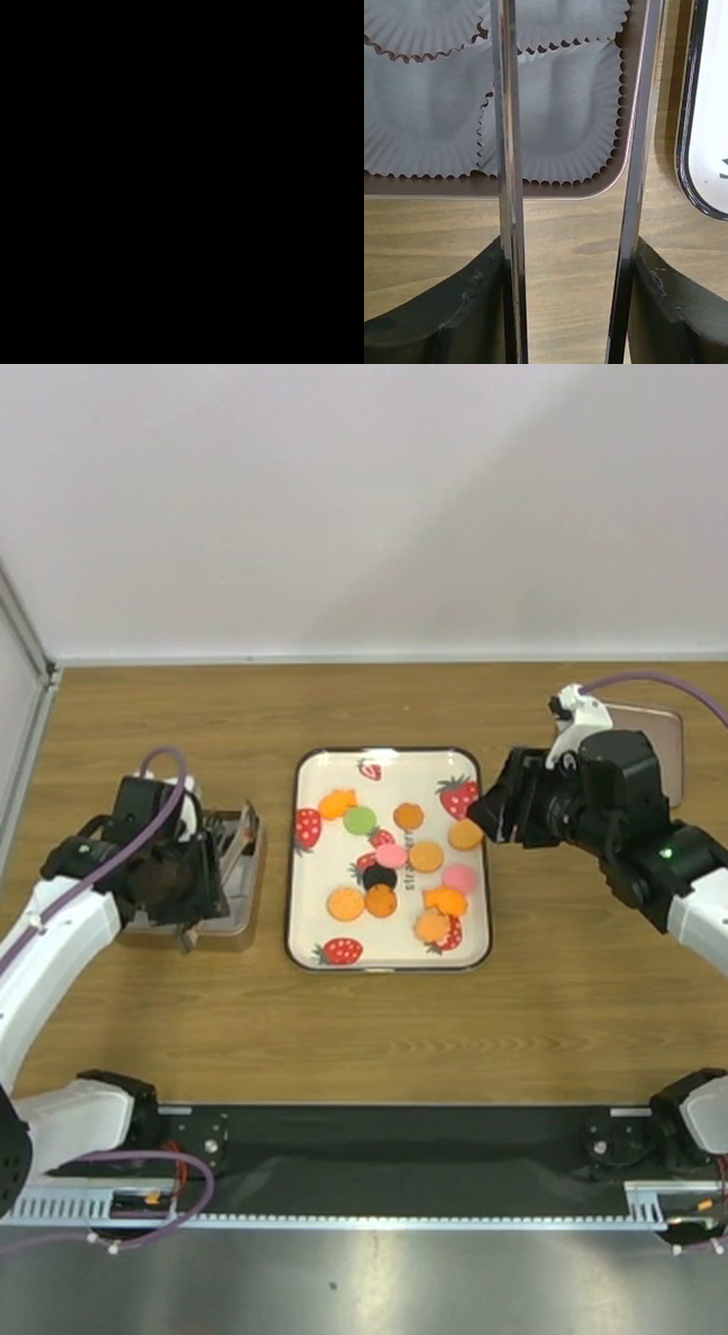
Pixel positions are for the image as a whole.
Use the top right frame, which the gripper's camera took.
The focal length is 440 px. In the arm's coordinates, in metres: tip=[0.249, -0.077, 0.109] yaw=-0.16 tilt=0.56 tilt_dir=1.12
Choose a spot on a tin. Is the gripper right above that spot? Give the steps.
Tin: at (436, 186)
Going straight down, the gripper lands at: (547, 190)
Gap right in the picture ≈ -0.049 m
Gap up in the picture ≈ 0.002 m
Picture right, in the arm's axes = (cos(yaw), sin(yaw)) = (cos(-0.16), sin(-0.16)) = (0.987, -0.159)
Picture up, in the arm's axes = (-sin(yaw), cos(yaw)) = (0.159, 0.987)
Move = gap right * picture right + gap up * picture up = -0.049 * (0.987, -0.159) + 0.002 * (0.159, 0.987) = (-0.048, 0.010) m
Goal = tip + move = (0.249, -0.077) + (-0.048, 0.010) = (0.201, -0.067) m
Distance to move = sqrt((-0.048)^2 + 0.010^2) = 0.049 m
Lined up (within 0.02 m)? 0.049 >= 0.02, so no
